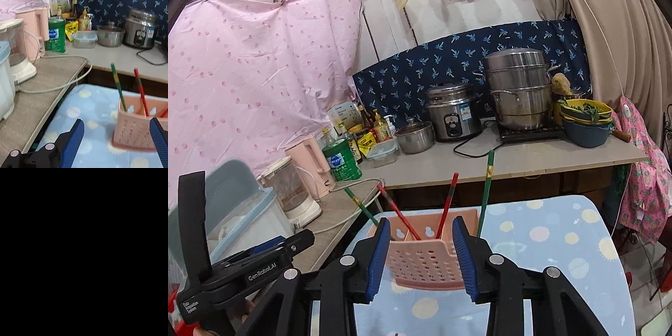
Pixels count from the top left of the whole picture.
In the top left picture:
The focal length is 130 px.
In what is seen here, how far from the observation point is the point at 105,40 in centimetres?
79.1

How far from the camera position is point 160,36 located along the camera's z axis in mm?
924

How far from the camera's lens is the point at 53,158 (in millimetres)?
73

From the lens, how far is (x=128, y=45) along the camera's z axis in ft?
2.720

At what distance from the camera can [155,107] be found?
0.281 meters

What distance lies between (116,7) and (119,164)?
3.553 ft

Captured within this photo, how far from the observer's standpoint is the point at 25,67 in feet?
1.657

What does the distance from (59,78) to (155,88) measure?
0.515m

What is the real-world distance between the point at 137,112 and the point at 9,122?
1.163 ft

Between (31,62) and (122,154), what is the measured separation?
0.536 metres

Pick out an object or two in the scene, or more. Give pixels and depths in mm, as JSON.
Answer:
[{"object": "blender", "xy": [18, 50], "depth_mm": 505}, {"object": "counter", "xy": [122, 58], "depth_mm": 684}, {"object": "pink kettle", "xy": [35, 28], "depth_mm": 529}, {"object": "green bottle", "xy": [56, 35], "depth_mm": 641}, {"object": "pink slotted utensil holder", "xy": [138, 128], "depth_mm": 254}, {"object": "rice cooker", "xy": [141, 32], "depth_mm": 714}]

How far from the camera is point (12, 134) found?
293 millimetres

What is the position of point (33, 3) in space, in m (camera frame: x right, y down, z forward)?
(-0.334, -0.468, 0.634)

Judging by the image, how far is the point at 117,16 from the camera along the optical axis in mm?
980

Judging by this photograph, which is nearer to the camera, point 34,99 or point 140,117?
point 140,117

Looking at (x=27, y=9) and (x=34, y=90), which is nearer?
(x=34, y=90)

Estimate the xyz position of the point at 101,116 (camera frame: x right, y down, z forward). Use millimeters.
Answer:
(54, 106, 417)

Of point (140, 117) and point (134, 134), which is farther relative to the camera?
point (134, 134)
